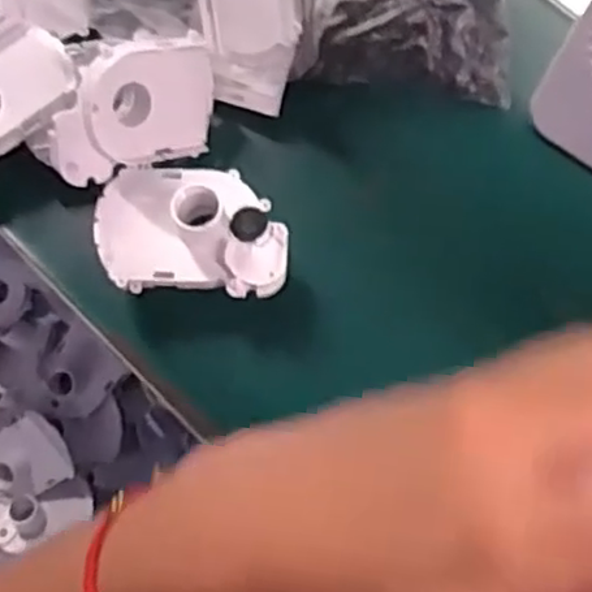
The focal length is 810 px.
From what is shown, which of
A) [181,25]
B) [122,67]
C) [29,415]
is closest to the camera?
[122,67]

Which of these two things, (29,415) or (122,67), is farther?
(29,415)

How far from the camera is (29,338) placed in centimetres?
75.6

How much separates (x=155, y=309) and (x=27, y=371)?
337 millimetres

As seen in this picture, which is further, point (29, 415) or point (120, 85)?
point (29, 415)

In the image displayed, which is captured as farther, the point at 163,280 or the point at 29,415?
the point at 29,415

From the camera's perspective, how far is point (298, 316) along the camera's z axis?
466mm

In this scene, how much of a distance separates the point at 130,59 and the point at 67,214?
95 millimetres

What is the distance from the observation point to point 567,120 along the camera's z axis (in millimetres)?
466

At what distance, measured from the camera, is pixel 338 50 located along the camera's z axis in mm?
478

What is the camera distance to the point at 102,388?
74.6 cm

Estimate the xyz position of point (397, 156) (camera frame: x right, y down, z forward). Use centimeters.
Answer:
(6.1, -8.3, 48.6)

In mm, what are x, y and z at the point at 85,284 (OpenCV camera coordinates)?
(-118, -7, 465)

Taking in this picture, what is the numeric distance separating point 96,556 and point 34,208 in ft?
0.893

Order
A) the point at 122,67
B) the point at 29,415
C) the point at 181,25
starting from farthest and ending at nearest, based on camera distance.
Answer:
the point at 29,415, the point at 181,25, the point at 122,67

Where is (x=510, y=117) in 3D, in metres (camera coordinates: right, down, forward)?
(0.132, -0.110, 0.496)

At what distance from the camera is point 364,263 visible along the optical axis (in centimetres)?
47.7

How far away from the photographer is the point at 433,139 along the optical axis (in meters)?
0.492

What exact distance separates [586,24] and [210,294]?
0.250m

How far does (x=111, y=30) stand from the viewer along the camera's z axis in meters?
0.504

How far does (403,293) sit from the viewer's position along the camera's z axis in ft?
1.591

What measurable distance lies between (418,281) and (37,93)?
0.246 m

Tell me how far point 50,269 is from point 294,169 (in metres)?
0.151
